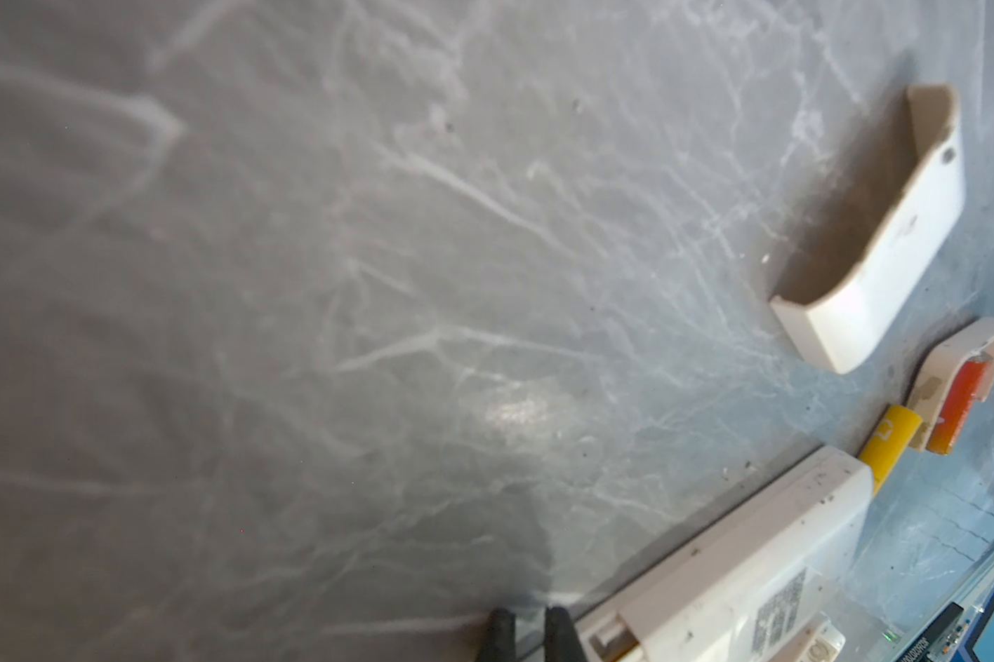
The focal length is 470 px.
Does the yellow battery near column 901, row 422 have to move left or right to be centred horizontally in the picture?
Left.
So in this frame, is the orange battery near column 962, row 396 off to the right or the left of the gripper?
Right.
